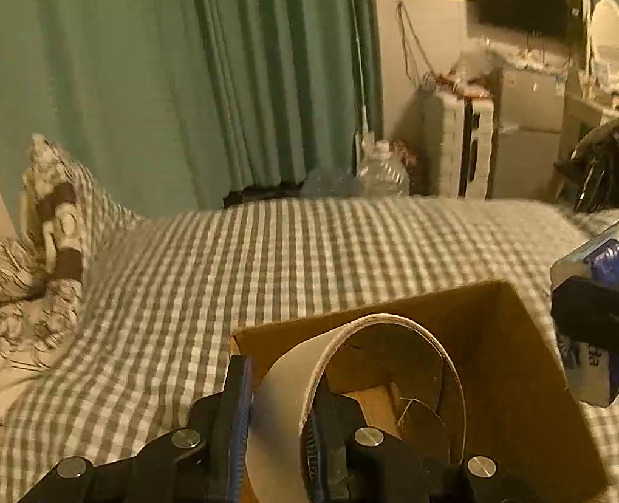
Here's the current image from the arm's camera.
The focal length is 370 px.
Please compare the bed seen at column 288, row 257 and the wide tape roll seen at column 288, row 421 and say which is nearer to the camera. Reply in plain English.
The wide tape roll sits closer.
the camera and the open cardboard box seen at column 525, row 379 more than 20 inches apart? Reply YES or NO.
NO
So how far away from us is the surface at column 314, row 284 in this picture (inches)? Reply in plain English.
It's 17.1 inches away.
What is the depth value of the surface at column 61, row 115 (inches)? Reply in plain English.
Close to 29.7 inches.
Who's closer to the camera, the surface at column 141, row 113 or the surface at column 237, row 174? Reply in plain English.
The surface at column 141, row 113, I think.
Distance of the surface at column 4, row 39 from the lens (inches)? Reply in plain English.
That's 19.2 inches.
